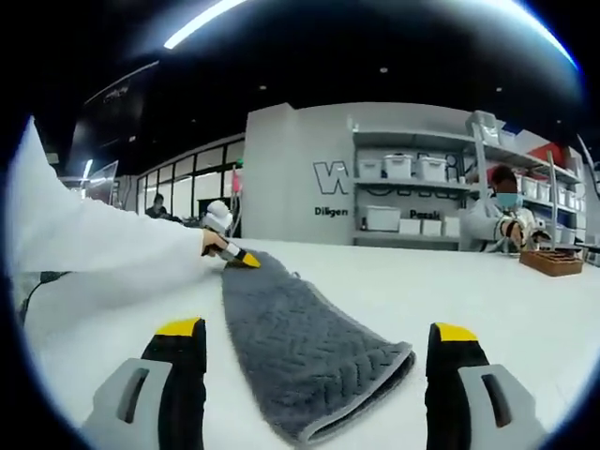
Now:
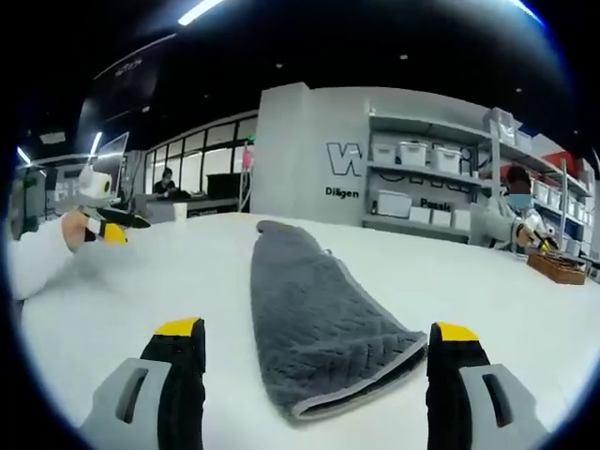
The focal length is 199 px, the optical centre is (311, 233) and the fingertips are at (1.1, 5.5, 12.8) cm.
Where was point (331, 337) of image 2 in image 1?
[317, 360]
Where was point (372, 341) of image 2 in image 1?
[358, 359]
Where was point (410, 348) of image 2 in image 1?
[396, 359]
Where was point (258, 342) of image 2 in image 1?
[248, 371]
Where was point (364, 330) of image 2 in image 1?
[348, 349]
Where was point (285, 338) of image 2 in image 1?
[274, 369]
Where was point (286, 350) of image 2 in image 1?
[278, 380]
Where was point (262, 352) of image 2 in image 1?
[253, 384]
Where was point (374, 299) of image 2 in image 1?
[351, 317]
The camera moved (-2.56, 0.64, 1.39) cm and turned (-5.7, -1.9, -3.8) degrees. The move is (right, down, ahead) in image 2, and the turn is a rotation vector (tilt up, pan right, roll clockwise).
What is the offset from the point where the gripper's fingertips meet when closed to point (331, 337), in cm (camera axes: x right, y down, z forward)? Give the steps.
Same point in image 1: (317, 360)
Lens distortion: too large to triangulate
Depth by eye ≈ 18.5 cm
Right of the camera ≈ 2.1 cm
Down from the camera ≈ 10.7 cm
From the fingertips = (right, down, depth) - fingertips = (2.1, 10.7, 18.5) - (1.1, 5.5, 12.8) = (1.0, 5.2, 5.7) cm
Between the fingers? no
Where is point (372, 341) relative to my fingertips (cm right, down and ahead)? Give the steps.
Same point in image 1: (358, 359)
Lens distortion: too large to triangulate
Depth by eye ≈ 15.0 cm
Right of the camera ≈ 5.4 cm
Down from the camera ≈ 9.5 cm
From the fingertips = (right, down, depth) - fingertips = (5.4, 9.5, 15.0) - (1.1, 5.5, 12.8) = (4.3, 4.0, 2.2) cm
Between the fingers? no
